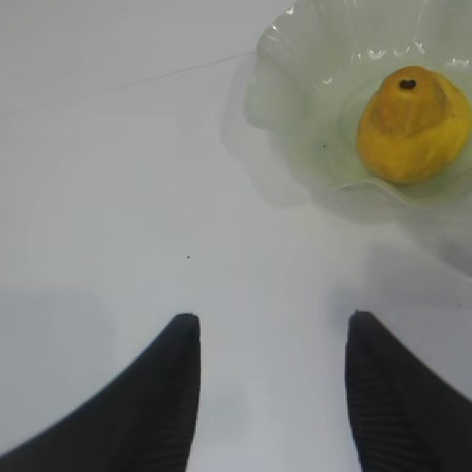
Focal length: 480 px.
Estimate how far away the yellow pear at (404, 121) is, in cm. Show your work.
Actual span ≈ 6.8 cm
Endpoints: (370, 99), (456, 156)
Apparent span = √((456 - 370)² + (156 - 99)²) = 103 px
Distance = focal length × actual span / apparent span = 480 × 6.8 / 103 = 31.7 cm
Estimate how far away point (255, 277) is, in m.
0.33
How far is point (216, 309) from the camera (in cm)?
32.1
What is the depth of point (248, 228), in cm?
34.8
